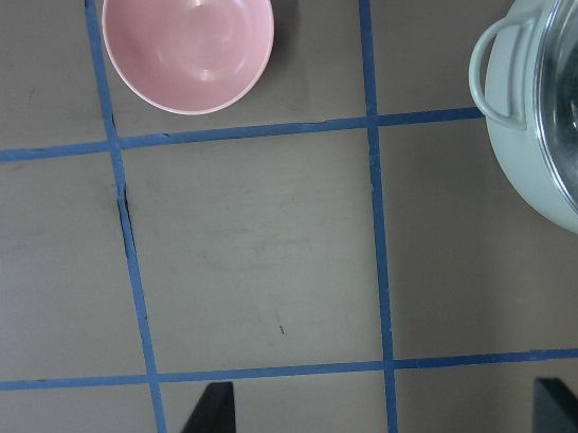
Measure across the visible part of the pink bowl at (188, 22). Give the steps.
Actual size ~ 13.3 cm
Opposite edges: (104, 37), (272, 37)
Apparent size = 272 - 104 = 168 px
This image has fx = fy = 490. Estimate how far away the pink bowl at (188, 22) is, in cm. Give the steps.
Distance from the camera = focal length * actual size / apparent size = 490 * 13.3 / 168 = 38.8 cm
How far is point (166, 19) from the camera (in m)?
0.414
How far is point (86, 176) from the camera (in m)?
0.459
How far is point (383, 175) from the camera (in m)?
0.447
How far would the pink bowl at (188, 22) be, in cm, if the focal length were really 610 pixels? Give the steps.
Distance from the camera = focal length * actual size / apparent size = 610 * 13.3 / 168 = 48.3 cm
